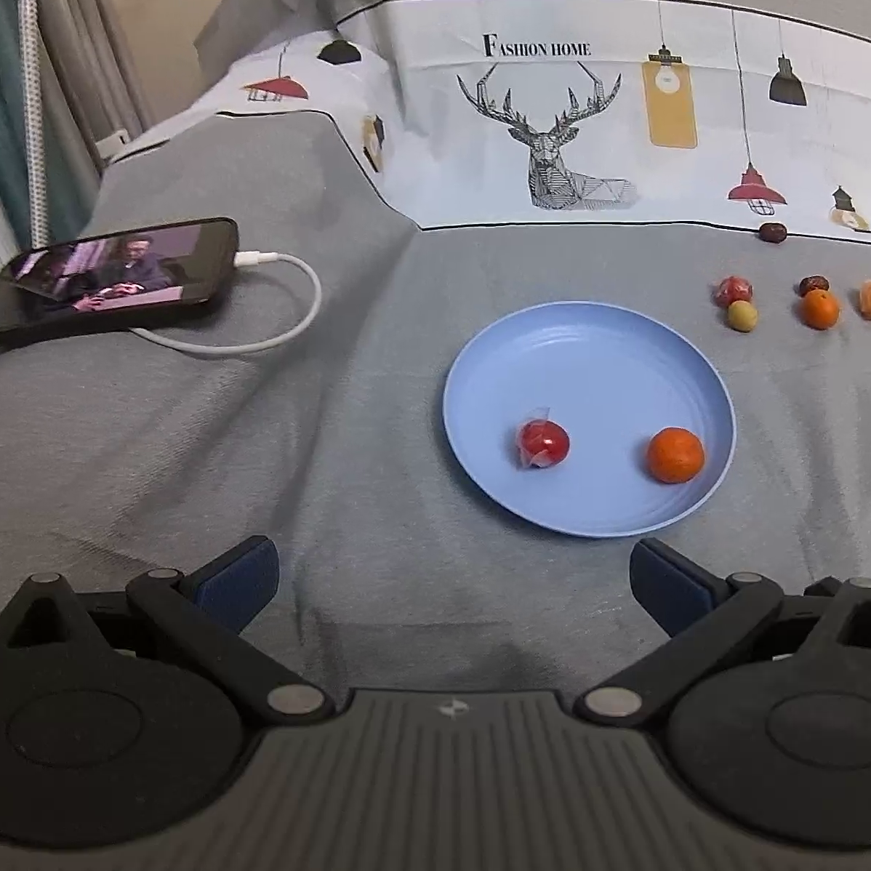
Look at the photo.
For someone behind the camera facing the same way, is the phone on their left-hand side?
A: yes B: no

A

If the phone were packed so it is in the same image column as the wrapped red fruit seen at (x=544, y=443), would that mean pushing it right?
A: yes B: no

A

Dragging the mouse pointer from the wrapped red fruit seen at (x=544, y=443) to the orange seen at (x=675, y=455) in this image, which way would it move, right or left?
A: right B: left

A

